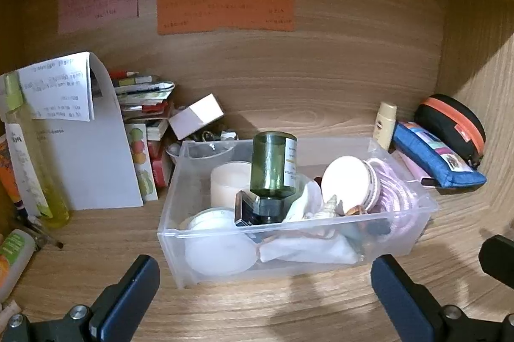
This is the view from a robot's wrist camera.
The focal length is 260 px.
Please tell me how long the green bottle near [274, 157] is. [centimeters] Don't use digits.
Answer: six centimetres
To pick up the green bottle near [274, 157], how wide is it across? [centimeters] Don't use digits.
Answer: four centimetres
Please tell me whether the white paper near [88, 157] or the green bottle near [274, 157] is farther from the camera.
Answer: the white paper
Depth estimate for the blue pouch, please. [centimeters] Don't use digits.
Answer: thirty-two centimetres
